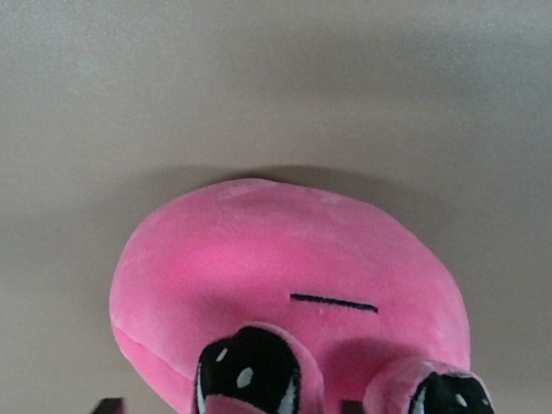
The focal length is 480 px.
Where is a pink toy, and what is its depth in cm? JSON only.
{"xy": [271, 303], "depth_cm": 18.3}
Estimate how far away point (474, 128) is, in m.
0.283
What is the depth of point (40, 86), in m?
0.268
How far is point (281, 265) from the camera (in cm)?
18.9
